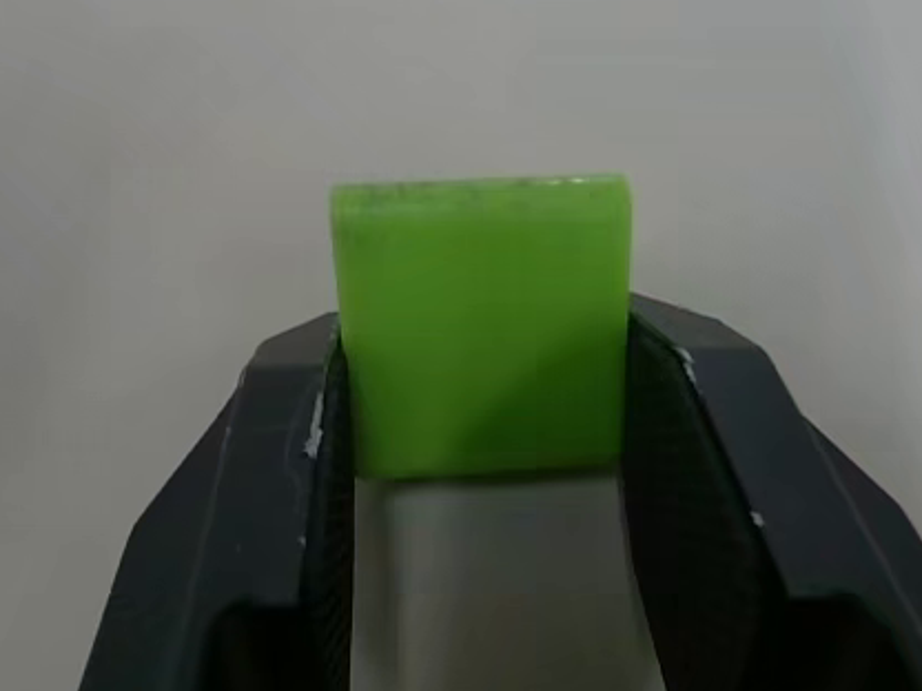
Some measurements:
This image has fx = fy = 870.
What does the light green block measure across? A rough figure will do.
28 mm
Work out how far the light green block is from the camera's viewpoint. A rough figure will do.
86 mm
